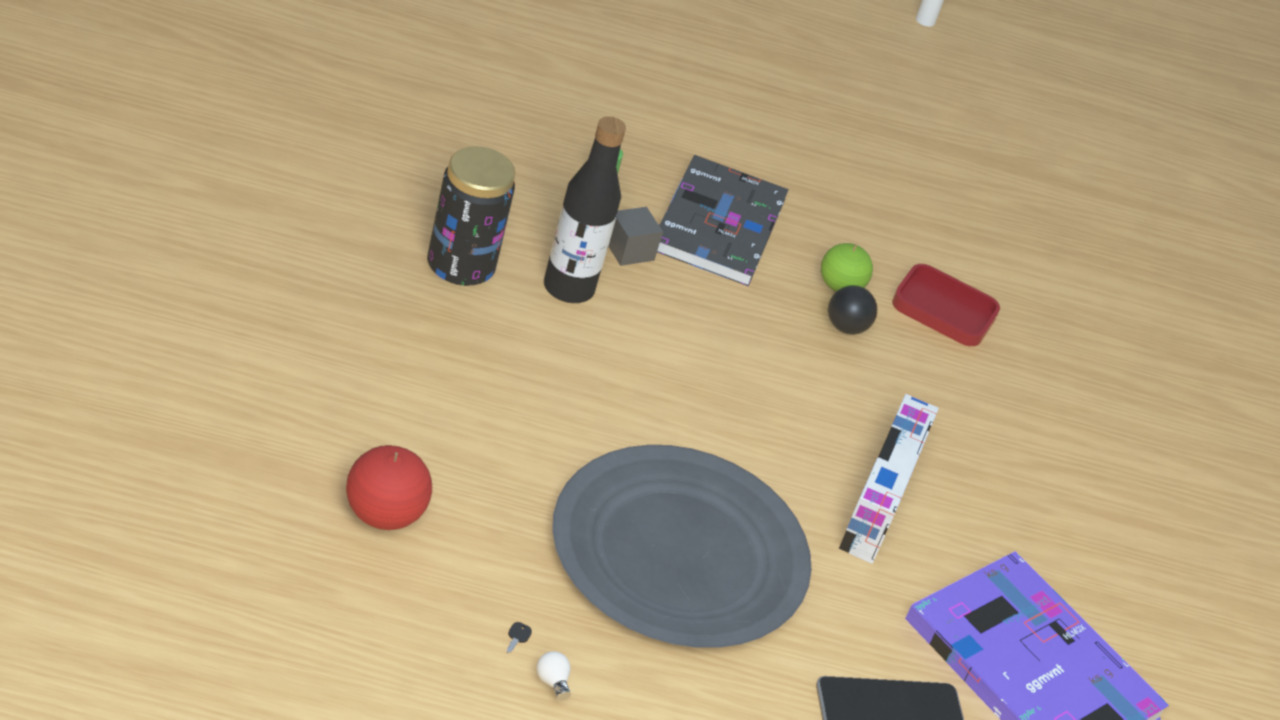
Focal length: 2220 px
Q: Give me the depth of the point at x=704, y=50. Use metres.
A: 2.88 m
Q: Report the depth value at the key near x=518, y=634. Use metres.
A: 2.12 m
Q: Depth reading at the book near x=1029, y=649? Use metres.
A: 2.22 m
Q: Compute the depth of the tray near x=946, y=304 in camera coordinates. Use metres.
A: 2.61 m
